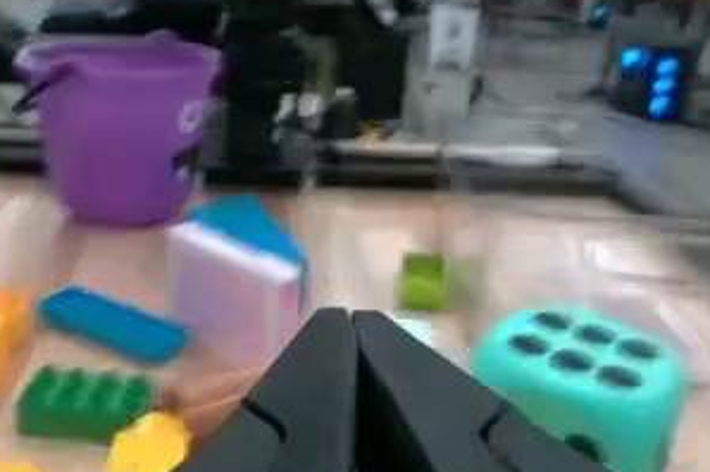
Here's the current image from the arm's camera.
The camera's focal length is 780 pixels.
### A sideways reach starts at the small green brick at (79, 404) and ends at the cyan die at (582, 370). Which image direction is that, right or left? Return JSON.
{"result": "right"}

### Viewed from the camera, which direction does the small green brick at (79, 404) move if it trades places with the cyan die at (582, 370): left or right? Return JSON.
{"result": "right"}

